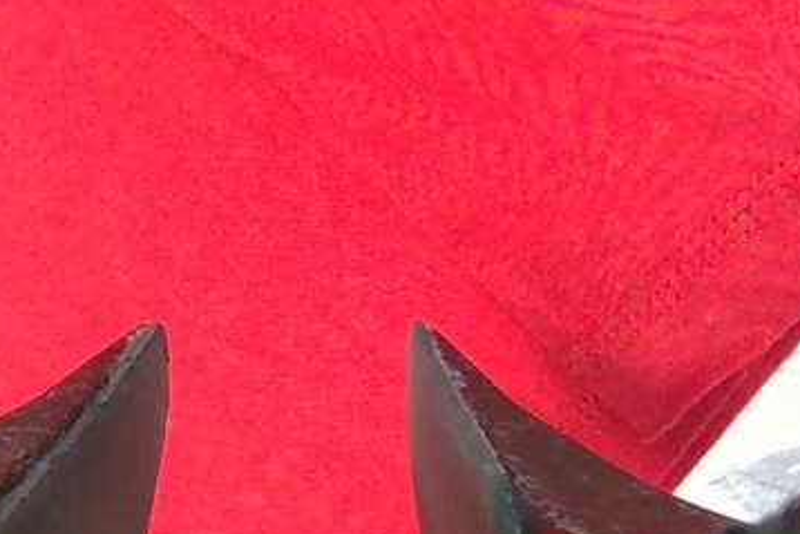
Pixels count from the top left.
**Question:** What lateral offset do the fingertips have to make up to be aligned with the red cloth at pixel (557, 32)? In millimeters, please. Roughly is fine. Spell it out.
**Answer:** right: fifty-six millimetres

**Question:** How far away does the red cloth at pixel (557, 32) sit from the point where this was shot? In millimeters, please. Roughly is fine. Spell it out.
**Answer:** one hundred eighty-seven millimetres

